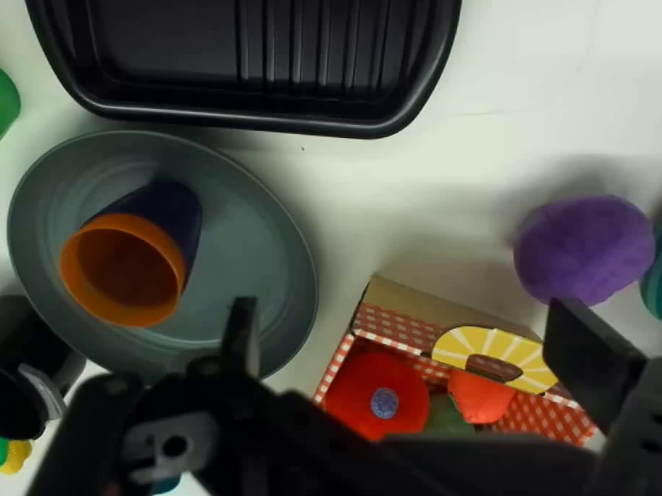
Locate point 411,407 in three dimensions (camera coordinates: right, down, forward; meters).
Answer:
(0.061, 0.122, 0.414)

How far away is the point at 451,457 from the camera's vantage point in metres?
0.09

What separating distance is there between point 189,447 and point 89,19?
0.33 m

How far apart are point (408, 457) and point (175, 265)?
0.829 feet

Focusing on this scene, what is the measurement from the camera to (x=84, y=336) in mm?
464

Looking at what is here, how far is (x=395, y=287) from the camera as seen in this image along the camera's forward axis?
16.68 inches

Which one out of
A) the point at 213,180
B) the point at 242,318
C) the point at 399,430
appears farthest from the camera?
the point at 399,430

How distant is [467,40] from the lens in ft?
1.09

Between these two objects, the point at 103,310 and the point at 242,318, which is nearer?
the point at 242,318

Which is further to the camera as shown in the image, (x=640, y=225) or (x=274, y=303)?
(x=274, y=303)

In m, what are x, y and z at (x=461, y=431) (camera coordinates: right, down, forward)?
(0.103, 0.147, 0.432)

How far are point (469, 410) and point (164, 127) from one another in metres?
0.32

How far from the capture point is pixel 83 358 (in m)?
0.49

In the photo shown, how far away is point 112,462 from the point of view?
0.09 metres

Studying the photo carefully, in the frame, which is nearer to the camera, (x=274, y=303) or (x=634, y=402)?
(x=634, y=402)

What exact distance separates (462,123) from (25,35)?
30.4 centimetres

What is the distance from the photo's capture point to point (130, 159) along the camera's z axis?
1.263ft

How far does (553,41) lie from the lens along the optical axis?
33.0cm

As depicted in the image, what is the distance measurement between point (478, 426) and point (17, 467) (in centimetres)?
45.8

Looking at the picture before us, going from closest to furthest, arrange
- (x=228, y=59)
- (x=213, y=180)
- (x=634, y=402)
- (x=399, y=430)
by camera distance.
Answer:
(x=634, y=402) → (x=228, y=59) → (x=213, y=180) → (x=399, y=430)

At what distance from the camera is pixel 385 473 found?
77 millimetres

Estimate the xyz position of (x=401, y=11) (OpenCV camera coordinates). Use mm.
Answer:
(42, -143, 325)

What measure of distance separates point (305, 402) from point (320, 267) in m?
0.34
